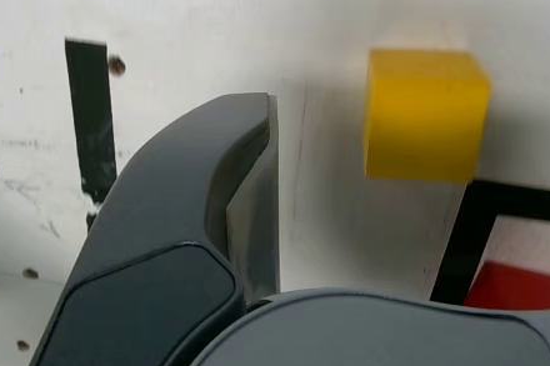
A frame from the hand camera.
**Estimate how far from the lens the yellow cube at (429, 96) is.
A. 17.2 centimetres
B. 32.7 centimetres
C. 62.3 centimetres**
A

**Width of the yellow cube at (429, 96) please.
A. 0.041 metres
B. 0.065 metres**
A

